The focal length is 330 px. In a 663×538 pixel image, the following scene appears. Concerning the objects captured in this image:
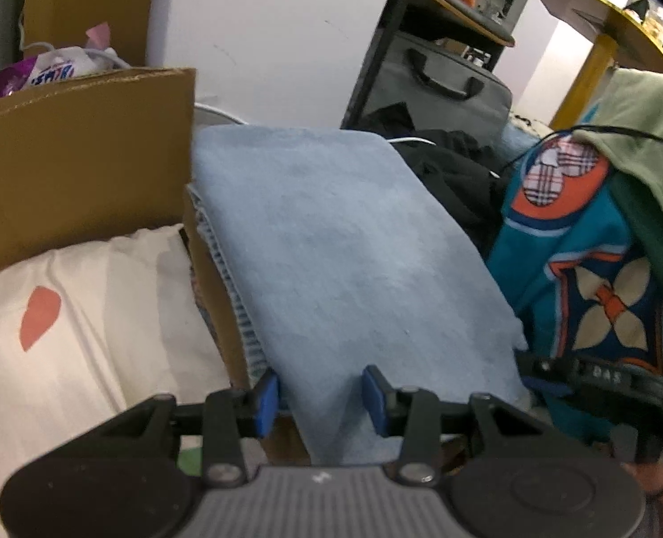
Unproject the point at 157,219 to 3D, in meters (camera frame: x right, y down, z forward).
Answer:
(-0.198, -0.060, 0.339)

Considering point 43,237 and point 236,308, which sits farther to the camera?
point 43,237

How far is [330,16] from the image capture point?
0.270 meters

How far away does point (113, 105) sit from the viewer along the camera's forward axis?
203 millimetres

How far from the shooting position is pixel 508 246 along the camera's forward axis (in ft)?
1.035

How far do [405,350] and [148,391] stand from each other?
205 mm

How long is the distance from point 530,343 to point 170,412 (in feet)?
1.187

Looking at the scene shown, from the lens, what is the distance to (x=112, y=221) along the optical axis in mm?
306

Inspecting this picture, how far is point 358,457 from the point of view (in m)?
0.131

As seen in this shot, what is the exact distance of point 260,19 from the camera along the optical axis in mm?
244

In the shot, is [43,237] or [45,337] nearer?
[45,337]

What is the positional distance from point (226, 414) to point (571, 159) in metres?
0.343

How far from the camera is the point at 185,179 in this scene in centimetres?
32.0

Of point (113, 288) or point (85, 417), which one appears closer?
point (85, 417)

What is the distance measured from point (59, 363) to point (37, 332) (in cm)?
5.0

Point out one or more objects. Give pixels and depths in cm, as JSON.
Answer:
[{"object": "folded light-blue terry cloth", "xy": [347, 260], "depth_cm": 20.2}, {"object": "brown cardboard box", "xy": [79, 162], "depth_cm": 22.7}, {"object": "teal patterned garment", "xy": [592, 273], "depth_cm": 24.7}]

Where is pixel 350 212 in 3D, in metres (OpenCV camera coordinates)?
(0.013, -0.040, 0.232)

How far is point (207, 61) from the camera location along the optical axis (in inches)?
10.03
